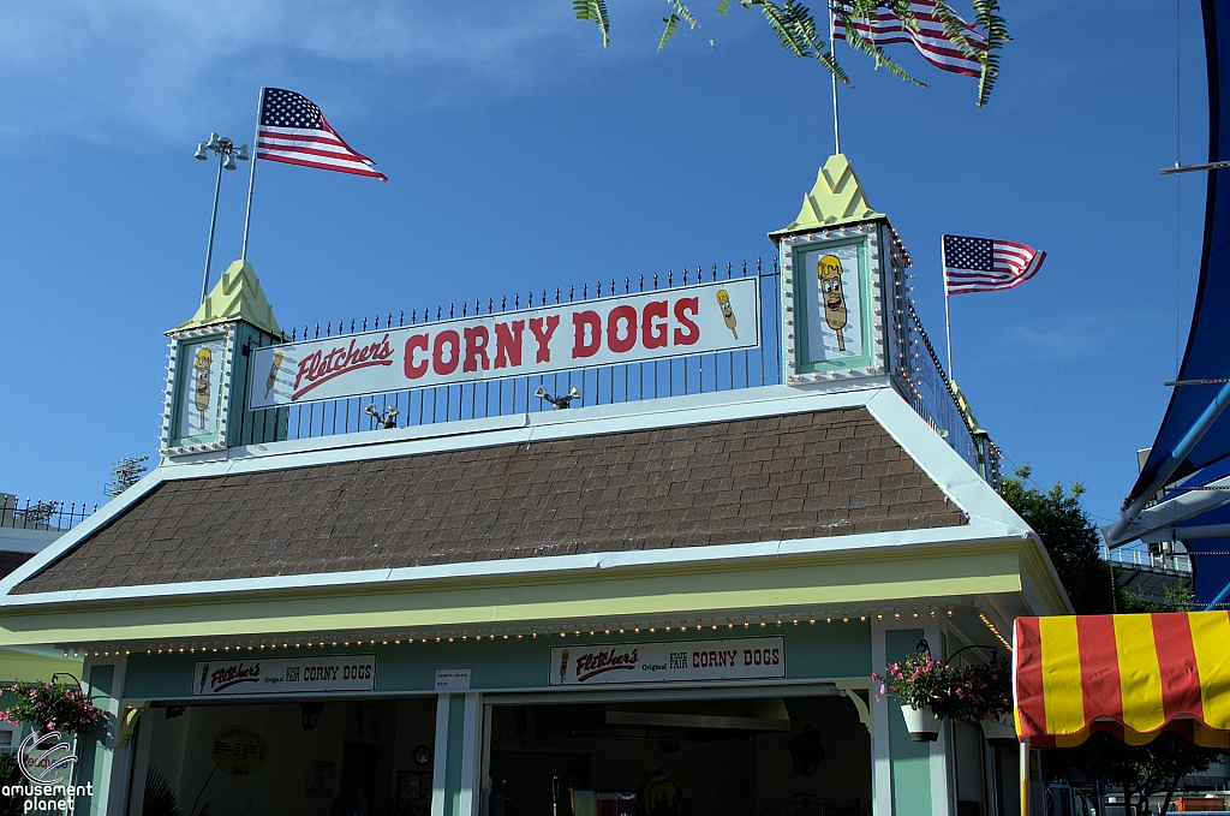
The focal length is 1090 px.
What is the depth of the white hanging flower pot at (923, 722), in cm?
855.5
